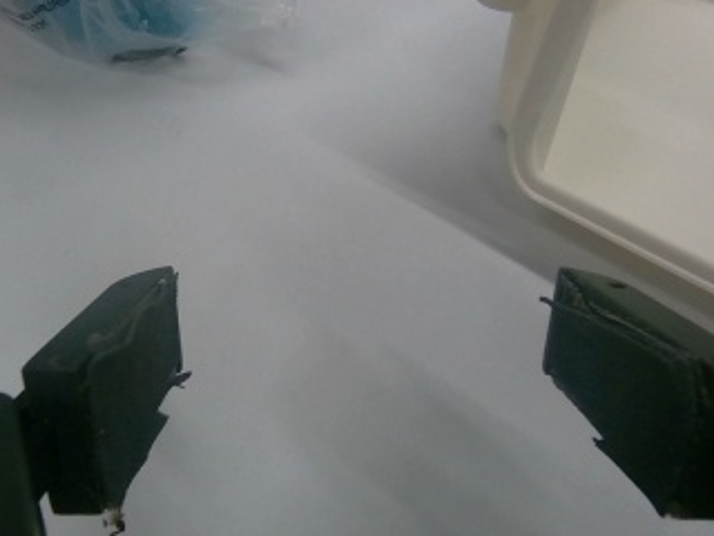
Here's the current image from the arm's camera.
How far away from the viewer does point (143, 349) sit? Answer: 0.076 meters
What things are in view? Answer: There are two dark gripper fingers, a pale surface, part of an off-white tray, and a clear and blue plastic package.
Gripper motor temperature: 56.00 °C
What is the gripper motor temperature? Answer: The gripper motor temperature is 56.00 °C.
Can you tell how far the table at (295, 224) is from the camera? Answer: 0.168 meters
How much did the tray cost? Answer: Can't tell from the photo.
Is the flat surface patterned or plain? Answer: The surface looks plain, with only soft shadows across it.
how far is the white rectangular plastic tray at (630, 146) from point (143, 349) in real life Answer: 0.190 meters
